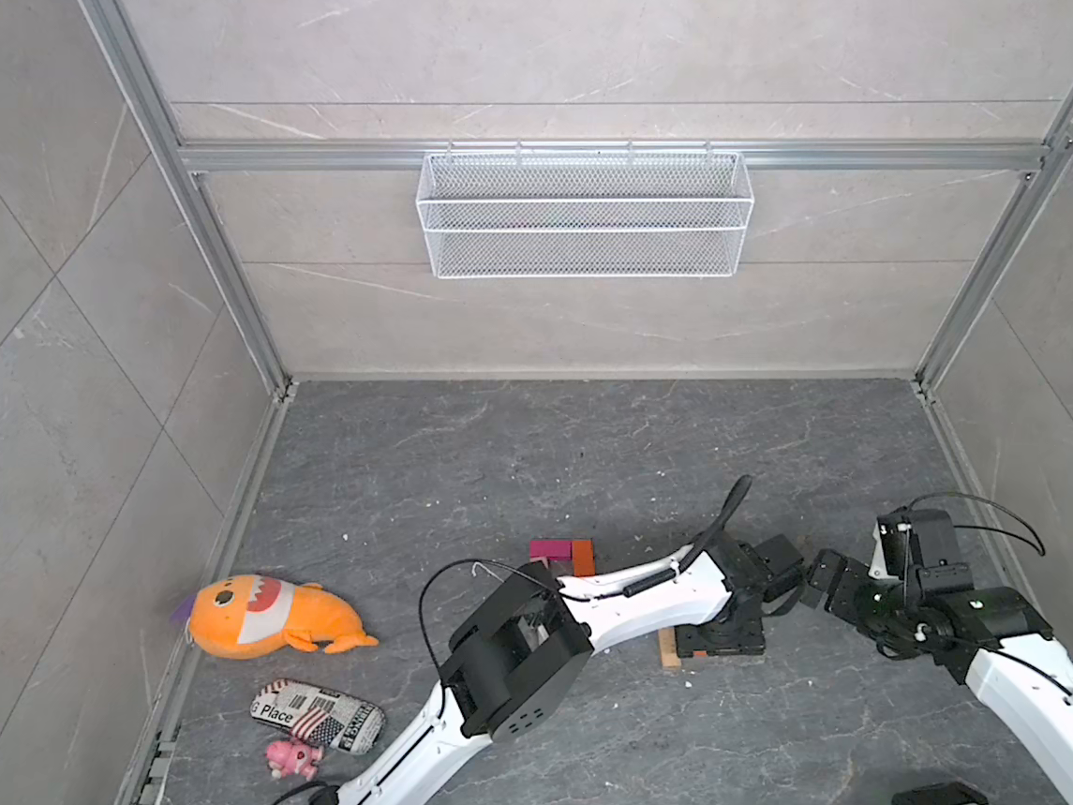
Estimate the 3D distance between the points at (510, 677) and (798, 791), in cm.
45.8
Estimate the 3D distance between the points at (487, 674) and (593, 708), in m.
0.349
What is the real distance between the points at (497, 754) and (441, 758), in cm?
27.0
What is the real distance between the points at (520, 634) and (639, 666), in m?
0.359
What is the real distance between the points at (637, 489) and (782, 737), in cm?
40.5
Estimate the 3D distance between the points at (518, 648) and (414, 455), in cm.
60.3
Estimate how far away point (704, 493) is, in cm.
107.5
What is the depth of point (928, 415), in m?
1.211
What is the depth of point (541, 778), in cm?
81.4
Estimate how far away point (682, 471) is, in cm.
110.4
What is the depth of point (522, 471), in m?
1.106
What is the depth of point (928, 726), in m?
0.850
